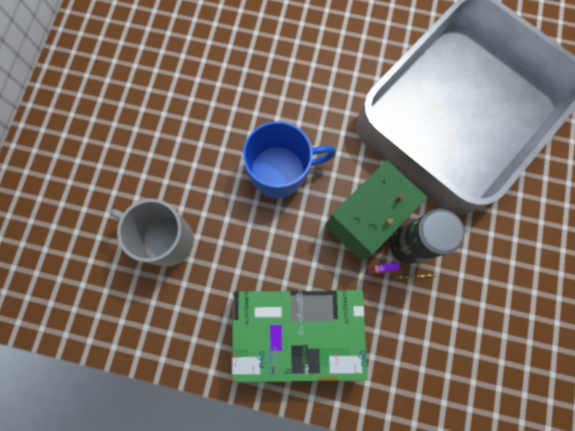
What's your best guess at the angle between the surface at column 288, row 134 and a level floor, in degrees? 88
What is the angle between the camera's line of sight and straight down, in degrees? 12
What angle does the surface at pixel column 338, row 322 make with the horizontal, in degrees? 0
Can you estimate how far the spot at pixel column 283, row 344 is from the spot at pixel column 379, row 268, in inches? 6.2
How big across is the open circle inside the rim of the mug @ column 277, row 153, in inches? 3.4
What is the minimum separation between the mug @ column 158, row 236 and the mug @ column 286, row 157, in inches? 4.1
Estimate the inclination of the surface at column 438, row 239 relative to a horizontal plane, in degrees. 0
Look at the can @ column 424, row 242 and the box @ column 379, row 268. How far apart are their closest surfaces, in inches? 0.6
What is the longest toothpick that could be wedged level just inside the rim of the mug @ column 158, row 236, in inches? 2.8
